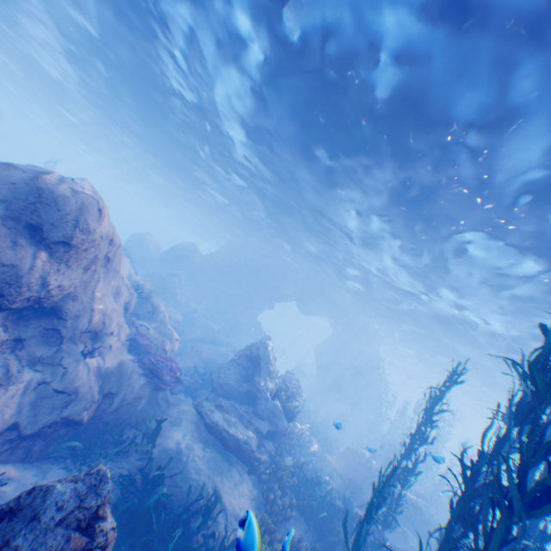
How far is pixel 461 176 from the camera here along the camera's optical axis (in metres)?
9.22

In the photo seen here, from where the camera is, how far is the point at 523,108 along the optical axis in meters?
6.64

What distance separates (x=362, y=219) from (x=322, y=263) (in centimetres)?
1054

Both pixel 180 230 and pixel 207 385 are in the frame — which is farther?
pixel 180 230

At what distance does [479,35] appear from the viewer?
597 cm

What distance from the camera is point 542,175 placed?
7707 mm

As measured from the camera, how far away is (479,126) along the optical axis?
7531 mm

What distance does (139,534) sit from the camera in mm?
6047

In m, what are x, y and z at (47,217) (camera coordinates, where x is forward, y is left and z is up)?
(6.26, 5.18, 1.32)

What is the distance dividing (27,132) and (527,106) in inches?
3577

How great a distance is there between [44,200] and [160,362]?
5951mm

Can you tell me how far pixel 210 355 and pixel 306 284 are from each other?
1470cm

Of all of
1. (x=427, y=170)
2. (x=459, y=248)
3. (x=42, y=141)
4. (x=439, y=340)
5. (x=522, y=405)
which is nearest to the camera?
(x=522, y=405)

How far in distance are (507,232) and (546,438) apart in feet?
22.6

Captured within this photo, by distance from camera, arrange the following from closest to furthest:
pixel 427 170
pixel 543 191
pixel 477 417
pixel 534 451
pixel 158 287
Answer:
pixel 534 451, pixel 543 191, pixel 427 170, pixel 158 287, pixel 477 417

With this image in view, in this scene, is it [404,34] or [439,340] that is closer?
[404,34]

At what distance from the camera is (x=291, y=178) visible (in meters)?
15.5

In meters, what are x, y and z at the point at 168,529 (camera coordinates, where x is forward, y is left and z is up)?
(5.93, 2.31, -5.45)

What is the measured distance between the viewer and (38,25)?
16797mm

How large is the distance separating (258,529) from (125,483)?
564 centimetres

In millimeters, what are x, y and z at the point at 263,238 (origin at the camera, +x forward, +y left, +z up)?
(29453, 1335, 3912)

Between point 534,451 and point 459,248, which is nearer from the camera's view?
point 534,451

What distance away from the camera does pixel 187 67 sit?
12.3m
